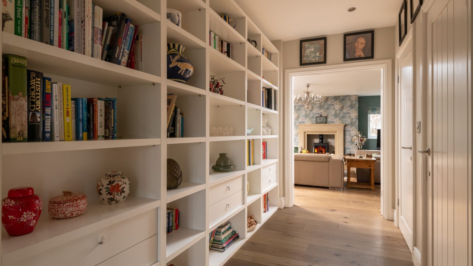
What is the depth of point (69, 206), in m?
1.163
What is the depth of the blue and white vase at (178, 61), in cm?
175.2
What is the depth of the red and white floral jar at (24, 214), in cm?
97.2
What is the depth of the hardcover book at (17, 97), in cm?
93.9
